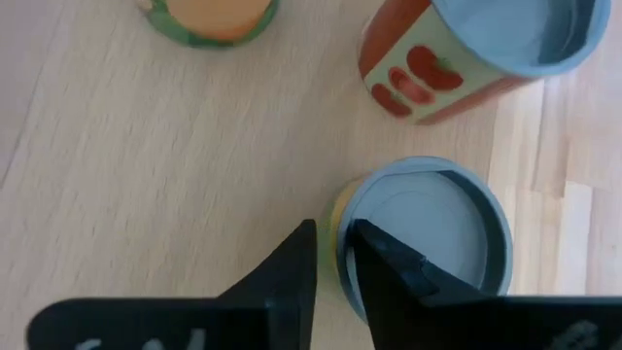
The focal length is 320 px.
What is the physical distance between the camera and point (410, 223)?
0.124m

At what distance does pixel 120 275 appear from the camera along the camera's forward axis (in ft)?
0.480

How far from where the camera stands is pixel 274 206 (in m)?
0.163

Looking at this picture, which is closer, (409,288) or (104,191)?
(409,288)

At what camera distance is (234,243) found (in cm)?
15.8

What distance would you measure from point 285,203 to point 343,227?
0.188 feet

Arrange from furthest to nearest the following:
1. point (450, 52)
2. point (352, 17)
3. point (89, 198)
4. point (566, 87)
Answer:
point (566, 87)
point (352, 17)
point (89, 198)
point (450, 52)

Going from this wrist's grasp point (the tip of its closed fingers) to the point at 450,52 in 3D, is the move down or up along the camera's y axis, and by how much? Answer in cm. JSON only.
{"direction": "up", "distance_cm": 5.7}

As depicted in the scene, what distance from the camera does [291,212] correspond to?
0.164 metres

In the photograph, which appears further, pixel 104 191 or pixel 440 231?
pixel 104 191

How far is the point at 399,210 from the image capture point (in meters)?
0.124

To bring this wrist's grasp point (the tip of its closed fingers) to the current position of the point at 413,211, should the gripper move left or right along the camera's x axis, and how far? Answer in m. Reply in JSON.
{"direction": "right", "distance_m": 0.031}

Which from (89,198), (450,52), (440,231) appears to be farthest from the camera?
(89,198)

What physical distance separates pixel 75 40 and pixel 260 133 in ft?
0.334

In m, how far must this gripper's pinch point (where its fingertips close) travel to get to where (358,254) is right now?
0.011

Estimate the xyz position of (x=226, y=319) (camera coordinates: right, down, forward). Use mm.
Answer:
(-9, 16, 35)

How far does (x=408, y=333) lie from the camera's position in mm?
66

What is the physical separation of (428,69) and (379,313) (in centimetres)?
8.2

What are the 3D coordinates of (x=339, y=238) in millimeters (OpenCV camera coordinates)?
(11, 22, 113)

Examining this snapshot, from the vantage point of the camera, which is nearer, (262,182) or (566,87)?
(262,182)

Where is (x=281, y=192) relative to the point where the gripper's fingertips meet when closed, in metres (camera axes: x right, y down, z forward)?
(-0.025, -0.010, 0.056)

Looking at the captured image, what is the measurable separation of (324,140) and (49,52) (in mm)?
142

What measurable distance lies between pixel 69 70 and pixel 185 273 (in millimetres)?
115

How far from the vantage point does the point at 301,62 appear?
174 mm

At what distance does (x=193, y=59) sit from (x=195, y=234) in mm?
90

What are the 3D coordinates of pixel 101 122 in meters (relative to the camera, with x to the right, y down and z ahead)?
(-0.101, -0.026, 0.153)

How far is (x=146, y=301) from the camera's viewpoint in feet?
0.115
